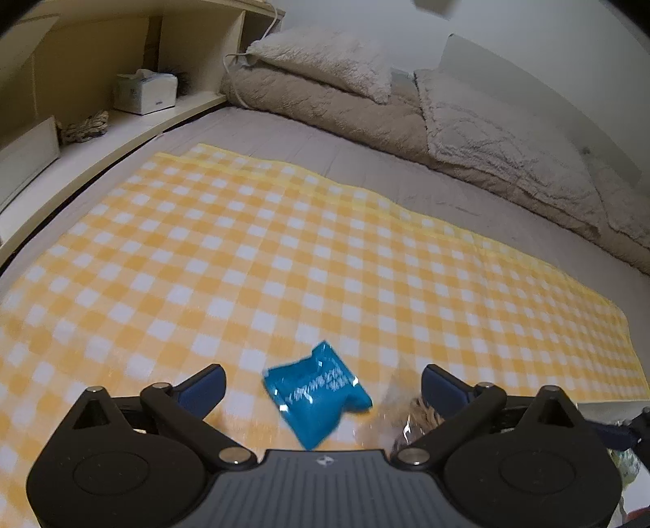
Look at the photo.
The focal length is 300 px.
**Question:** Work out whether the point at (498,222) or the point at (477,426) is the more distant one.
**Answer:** the point at (498,222)

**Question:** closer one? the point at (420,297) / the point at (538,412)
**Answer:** the point at (538,412)

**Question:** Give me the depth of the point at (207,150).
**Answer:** 440 millimeters

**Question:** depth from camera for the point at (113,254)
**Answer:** 252 millimeters

